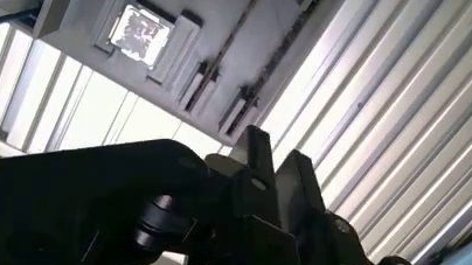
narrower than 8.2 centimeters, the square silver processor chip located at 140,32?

Yes

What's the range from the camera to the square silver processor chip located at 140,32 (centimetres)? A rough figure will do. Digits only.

32

